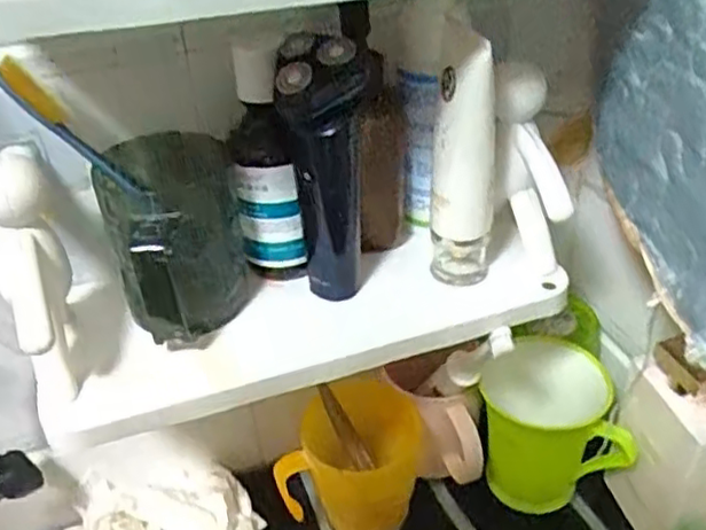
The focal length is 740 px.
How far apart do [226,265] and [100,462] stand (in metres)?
0.218

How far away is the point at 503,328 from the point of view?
46.1 centimetres

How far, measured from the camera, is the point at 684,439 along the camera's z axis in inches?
19.77

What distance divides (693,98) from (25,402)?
466 millimetres

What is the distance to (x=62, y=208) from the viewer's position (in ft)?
1.449

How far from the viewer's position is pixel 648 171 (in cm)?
42.9

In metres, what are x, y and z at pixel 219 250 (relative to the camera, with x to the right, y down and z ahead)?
(-0.081, -0.009, 0.450)

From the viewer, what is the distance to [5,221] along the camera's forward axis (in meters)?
0.374

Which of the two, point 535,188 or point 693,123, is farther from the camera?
point 535,188

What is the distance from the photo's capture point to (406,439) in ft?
1.938

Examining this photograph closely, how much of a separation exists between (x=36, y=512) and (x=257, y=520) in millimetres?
170

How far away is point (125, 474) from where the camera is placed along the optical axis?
57.0 centimetres

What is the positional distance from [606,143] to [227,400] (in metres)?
0.288

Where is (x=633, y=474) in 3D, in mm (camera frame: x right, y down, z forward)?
(216, 162, 574)

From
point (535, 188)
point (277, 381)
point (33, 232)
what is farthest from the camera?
point (535, 188)

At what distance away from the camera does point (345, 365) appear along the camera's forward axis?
0.429 meters

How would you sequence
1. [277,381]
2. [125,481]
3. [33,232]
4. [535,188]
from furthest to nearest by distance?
[125,481] → [535,188] → [277,381] → [33,232]

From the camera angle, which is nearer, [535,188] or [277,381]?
[277,381]

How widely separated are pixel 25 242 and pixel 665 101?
344 millimetres

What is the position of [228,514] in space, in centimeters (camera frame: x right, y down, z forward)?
(-9.7, 19.4, 57.7)

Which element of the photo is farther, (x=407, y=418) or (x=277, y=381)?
(x=407, y=418)

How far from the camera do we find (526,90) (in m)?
0.450

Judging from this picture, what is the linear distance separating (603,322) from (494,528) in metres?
0.196
